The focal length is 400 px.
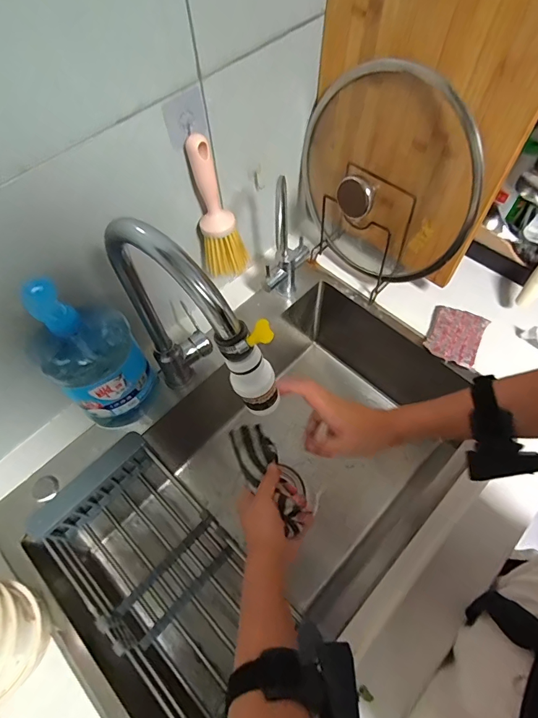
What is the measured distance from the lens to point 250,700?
0.925 ft

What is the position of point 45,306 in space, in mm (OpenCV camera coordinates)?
(-247, -58, 446)

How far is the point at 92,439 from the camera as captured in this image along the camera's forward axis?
0.617 meters

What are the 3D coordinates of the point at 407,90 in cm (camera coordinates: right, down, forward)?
(17.9, -34.9, 52.4)

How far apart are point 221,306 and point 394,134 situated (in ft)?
1.381

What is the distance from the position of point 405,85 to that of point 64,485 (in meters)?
0.721

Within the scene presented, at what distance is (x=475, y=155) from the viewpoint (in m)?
0.506

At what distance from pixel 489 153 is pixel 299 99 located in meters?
0.304

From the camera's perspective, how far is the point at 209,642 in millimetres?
561

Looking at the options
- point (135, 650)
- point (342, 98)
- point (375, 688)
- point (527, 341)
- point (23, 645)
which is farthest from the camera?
point (527, 341)

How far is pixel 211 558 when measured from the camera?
60.5cm

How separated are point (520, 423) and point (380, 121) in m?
0.452

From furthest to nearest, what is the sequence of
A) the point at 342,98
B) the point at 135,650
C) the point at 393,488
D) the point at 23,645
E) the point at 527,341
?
the point at 393,488 > the point at 527,341 > the point at 342,98 > the point at 135,650 > the point at 23,645

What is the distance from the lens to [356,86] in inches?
22.62

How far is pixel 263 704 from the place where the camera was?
11.04 inches

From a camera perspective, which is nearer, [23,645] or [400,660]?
[23,645]

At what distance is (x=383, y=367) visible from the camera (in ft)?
2.773

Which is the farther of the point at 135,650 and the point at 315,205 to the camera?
the point at 315,205

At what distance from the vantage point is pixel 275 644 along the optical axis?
331 millimetres

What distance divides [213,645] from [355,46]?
2.747ft

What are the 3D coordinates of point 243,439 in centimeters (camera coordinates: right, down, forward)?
(-3.2, 10.0, 50.5)

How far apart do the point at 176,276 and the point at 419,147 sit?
0.433 metres

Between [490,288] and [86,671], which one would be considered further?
[490,288]
